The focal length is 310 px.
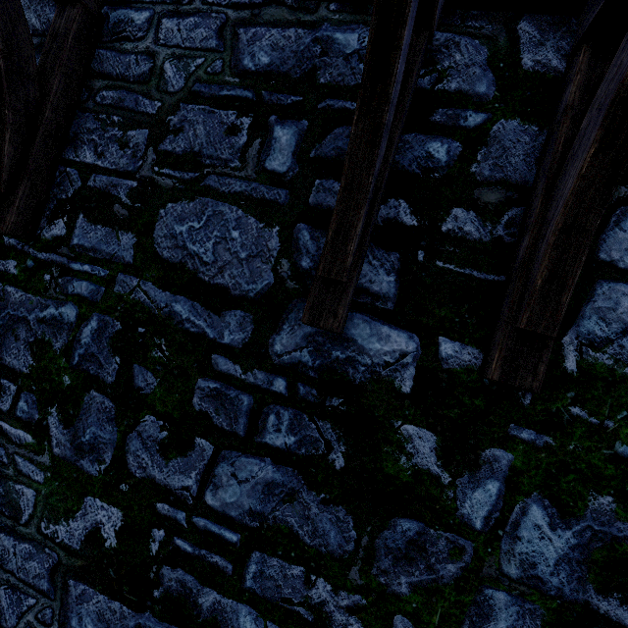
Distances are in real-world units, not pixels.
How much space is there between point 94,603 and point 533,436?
8.47ft

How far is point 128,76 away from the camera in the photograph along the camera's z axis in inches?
83.4

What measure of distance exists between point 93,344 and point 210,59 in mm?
1956

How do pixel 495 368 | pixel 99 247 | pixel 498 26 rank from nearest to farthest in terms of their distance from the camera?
pixel 495 368
pixel 498 26
pixel 99 247

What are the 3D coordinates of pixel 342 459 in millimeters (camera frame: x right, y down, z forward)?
(149, 749, 1614)

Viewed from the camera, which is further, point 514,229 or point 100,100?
point 100,100

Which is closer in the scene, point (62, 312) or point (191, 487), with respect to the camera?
point (191, 487)

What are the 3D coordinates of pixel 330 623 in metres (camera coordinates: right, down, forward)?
(0.08, 1.54, 1.56)

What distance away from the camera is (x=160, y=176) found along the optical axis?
1994mm

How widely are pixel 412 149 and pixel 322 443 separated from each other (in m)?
1.63

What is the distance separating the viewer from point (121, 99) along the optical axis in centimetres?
211

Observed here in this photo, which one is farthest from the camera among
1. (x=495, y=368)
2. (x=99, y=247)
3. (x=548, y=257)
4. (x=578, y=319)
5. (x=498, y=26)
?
(x=99, y=247)

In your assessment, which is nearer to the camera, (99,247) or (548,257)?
(548,257)

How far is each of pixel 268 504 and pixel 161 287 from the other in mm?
1387

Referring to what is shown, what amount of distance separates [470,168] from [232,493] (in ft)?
7.01

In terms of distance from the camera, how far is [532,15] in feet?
5.29

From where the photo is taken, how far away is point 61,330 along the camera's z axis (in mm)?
2049

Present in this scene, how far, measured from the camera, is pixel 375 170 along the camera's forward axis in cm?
138

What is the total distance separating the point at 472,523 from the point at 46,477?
2.48 meters

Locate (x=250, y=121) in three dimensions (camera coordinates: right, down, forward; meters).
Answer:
(-0.38, -1.16, 1.90)

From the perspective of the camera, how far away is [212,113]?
1.96 meters

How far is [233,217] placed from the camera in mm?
1863

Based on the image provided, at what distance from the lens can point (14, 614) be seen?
1937 millimetres
